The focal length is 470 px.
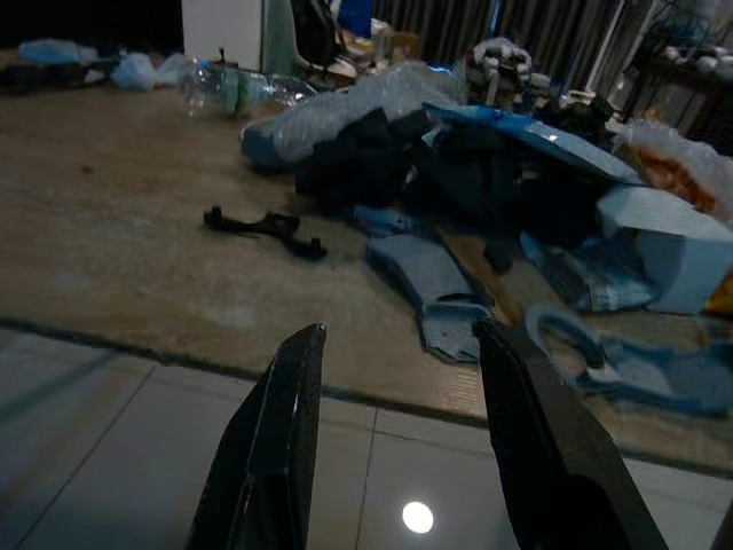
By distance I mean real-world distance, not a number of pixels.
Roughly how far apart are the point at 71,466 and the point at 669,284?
104.2 cm

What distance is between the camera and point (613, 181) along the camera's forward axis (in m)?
0.379

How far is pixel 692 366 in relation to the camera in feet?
0.908

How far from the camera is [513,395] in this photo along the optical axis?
3.40 inches

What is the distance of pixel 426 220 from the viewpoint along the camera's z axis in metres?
0.415

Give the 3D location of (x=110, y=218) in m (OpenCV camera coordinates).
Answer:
(-0.192, -0.039, 0.350)

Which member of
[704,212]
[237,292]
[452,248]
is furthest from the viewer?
[704,212]

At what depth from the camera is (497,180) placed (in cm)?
40.0

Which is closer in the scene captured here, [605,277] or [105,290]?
[105,290]

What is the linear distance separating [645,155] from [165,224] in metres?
0.483

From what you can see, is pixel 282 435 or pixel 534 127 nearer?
pixel 282 435

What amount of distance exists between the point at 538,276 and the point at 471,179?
10.0cm

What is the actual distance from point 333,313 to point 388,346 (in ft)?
0.139

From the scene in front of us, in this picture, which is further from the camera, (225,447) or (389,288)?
(389,288)

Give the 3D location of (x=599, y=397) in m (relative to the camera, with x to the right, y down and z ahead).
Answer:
(0.126, 0.069, 0.253)

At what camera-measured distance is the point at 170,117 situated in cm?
57.0

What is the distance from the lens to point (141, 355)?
248 millimetres

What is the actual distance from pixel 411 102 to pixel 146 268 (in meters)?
0.288

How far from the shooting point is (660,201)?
0.343 meters

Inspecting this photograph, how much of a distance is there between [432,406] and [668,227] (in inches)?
8.61

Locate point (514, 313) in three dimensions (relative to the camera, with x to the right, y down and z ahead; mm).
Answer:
(98, 29, 309)

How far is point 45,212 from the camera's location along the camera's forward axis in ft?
1.130

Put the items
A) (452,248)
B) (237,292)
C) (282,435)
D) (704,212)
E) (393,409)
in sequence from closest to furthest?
(282,435)
(393,409)
(237,292)
(452,248)
(704,212)
